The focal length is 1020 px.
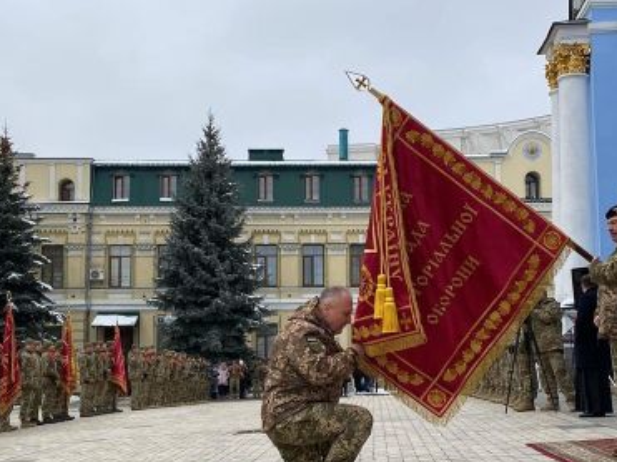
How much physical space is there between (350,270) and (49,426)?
30.0m

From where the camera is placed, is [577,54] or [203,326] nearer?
[577,54]

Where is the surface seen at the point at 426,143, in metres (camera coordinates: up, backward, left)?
(0.61, -7.12, -0.83)

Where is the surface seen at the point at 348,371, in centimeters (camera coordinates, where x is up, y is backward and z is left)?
(-86, -621, -25)

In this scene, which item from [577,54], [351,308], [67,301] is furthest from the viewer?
[67,301]

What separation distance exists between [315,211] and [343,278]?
142 inches

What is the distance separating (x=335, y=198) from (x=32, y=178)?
14.8 metres

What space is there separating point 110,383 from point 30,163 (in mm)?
25789

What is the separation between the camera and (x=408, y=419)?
16227 mm

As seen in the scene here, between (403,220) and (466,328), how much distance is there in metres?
0.86

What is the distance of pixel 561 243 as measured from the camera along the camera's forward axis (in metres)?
6.98

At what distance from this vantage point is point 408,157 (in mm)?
7087

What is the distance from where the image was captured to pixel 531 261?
6.99m

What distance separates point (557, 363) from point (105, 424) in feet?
30.9

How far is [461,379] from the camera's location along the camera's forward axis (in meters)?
6.79

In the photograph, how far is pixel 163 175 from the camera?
5075cm

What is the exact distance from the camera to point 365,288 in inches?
264

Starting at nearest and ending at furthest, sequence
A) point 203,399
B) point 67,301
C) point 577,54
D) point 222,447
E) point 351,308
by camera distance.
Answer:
point 351,308 → point 222,447 → point 577,54 → point 203,399 → point 67,301

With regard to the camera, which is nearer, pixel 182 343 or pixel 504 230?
pixel 504 230

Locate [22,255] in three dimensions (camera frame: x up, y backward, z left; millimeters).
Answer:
(-869, -36648, 10217)

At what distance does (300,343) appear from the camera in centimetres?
625

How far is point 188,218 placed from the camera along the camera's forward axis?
3951 centimetres

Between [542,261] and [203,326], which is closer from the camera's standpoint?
[542,261]
